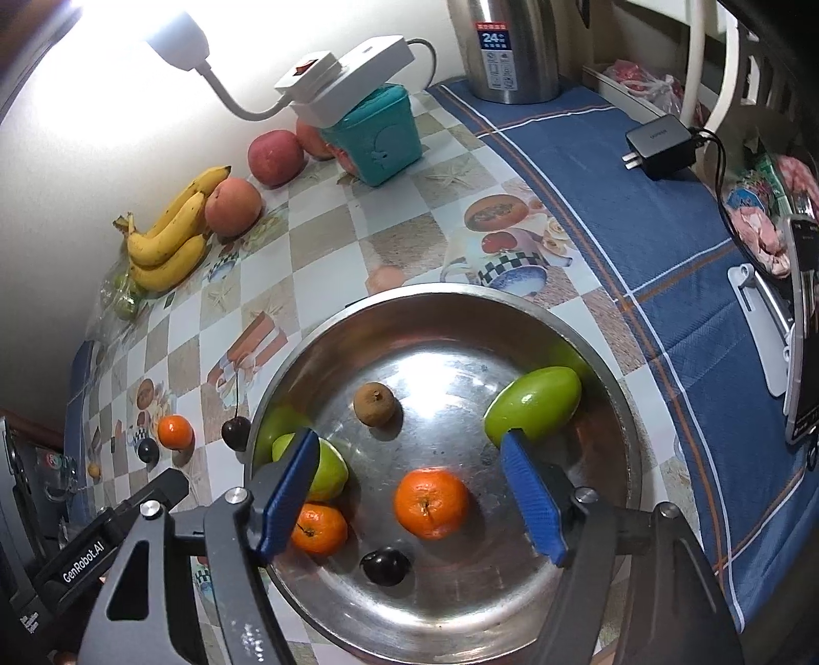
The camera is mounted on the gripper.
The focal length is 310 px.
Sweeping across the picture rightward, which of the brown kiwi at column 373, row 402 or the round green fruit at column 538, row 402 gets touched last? the round green fruit
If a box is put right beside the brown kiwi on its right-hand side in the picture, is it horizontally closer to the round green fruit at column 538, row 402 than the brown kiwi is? yes
